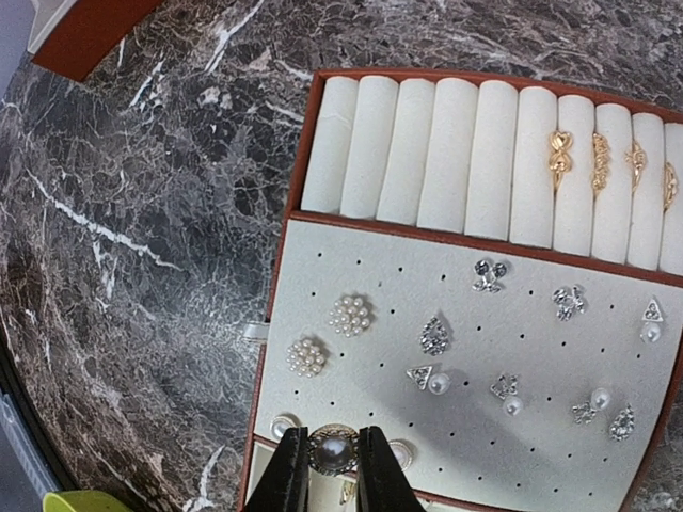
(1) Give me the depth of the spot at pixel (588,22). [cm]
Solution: 11.4 centimetres.
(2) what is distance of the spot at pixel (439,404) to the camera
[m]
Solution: 0.111 metres.
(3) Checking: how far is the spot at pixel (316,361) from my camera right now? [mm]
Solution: 124 millimetres.
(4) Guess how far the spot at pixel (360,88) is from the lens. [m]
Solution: 0.131 metres.
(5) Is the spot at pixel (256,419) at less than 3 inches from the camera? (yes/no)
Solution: No.
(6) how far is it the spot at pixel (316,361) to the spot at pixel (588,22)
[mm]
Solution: 188 millimetres.
